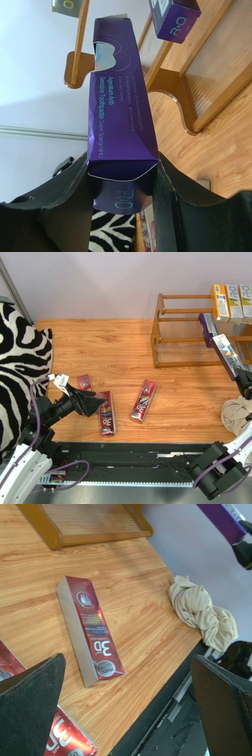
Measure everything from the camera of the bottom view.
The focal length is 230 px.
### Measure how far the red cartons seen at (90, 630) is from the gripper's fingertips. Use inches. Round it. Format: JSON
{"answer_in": 9}

